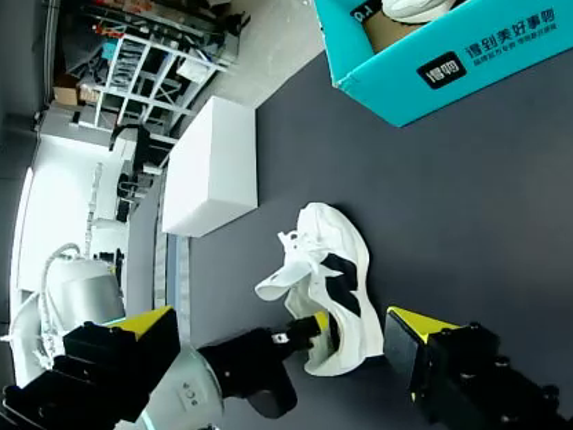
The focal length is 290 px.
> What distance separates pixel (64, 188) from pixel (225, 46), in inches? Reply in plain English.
The Euclidean distance from pixel (64, 188) to pixel (225, 46) measures 125.6 inches.
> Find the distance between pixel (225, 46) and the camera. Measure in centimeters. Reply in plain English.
The estimated depth of pixel (225, 46) from the camera is 300.8 centimeters.
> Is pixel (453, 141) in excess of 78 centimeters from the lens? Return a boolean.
false
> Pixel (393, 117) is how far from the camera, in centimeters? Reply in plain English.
Relative to the camera, pixel (393, 117) sits at a depth of 40.3 centimeters.
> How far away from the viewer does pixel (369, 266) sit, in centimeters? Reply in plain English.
Pixel (369, 266) sits 44.5 centimeters from the camera.
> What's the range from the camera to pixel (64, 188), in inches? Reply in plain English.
Pixel (64, 188) has a depth from the camera of 137.4 inches.
